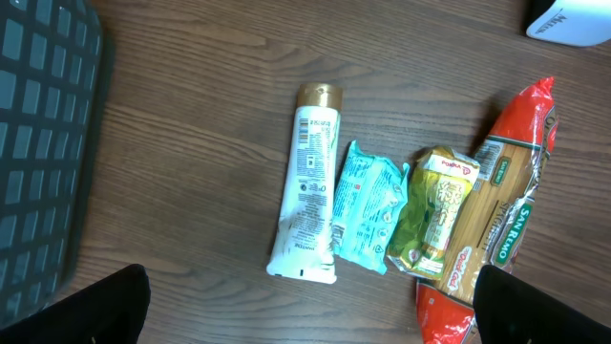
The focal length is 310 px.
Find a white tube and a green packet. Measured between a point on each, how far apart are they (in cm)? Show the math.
White tube: pixel (302, 253), depth: about 32.9 cm
Green packet: pixel (369, 202), depth: about 34.2 cm
Difference across the image: about 9.2 cm
Depth difference = 34.2 - 32.9 = 1.3 cm
Distance = sqrt(difference across the image^2 + depth difference^2) = sqrt(9.2^2 + 1.3^2) = 9.3 cm
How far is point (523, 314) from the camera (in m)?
0.070
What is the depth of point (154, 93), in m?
0.365
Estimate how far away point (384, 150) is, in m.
0.366
